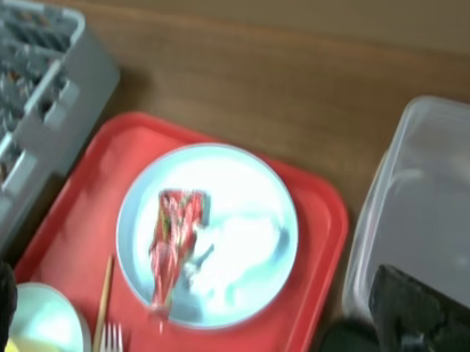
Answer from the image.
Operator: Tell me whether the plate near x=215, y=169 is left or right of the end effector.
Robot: Right
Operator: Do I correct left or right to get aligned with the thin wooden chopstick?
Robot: Left
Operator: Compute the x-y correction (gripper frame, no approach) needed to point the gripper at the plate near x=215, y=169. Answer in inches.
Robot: Right: 0.9 inches / down: 4.8 inches
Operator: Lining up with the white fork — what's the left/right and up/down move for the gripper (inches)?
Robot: Left: 3.2 inches / down: 9.6 inches
